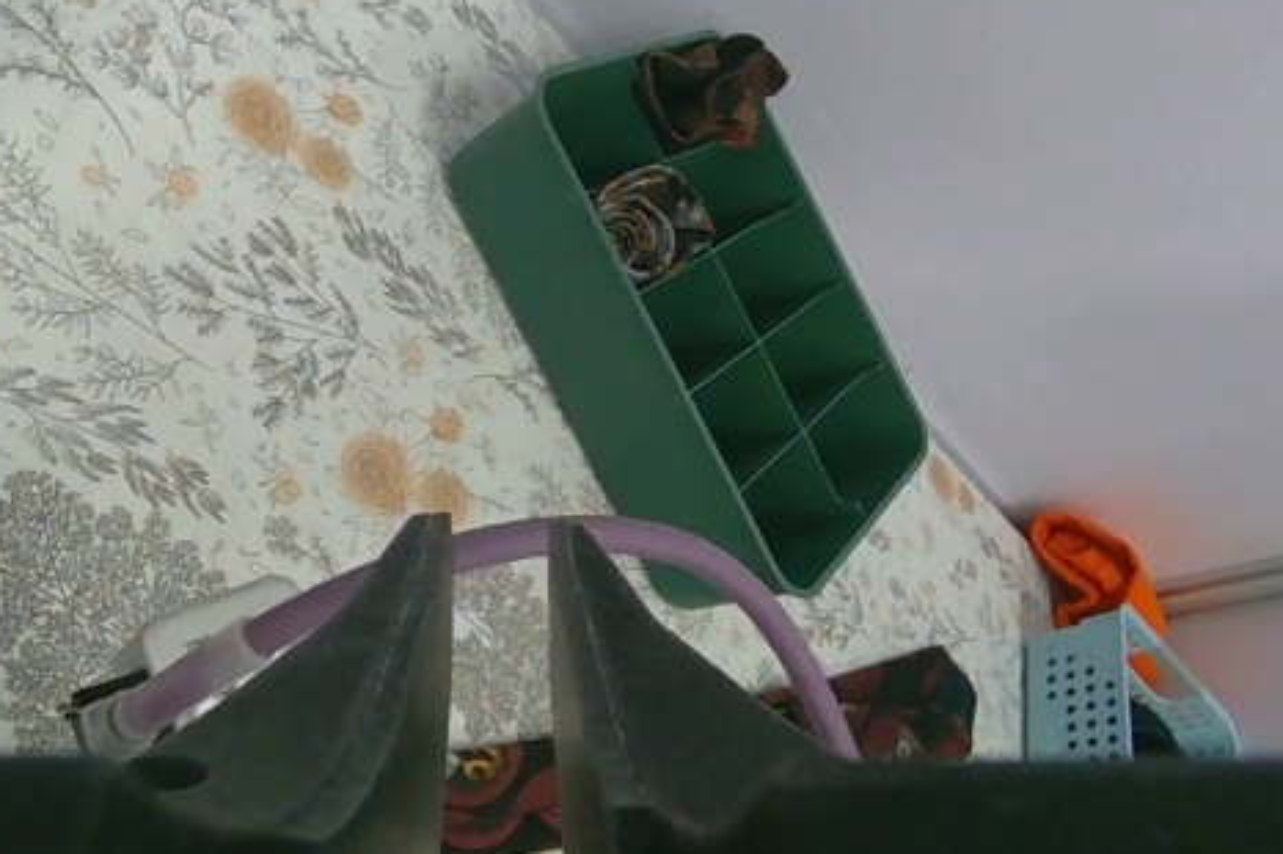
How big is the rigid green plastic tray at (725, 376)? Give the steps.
Real size ≈ 31.1 cm
Opposite edges: (565, 66), (830, 577)
Size in pixels = sqrt((830 - 565)^2 + (577 - 66)^2) = 576 px
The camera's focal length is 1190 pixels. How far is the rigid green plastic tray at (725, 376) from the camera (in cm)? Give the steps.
Depth = focal length * real size / size in pixels = 1190 * 31.1 / 576 = 64.3 cm
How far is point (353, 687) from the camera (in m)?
0.092
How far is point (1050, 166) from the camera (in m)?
0.789
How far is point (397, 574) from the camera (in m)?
0.122
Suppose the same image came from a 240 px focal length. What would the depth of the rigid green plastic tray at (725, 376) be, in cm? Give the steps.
Depth = focal length * real size / size in pixels = 240 * 31.1 / 576 = 13.0 cm
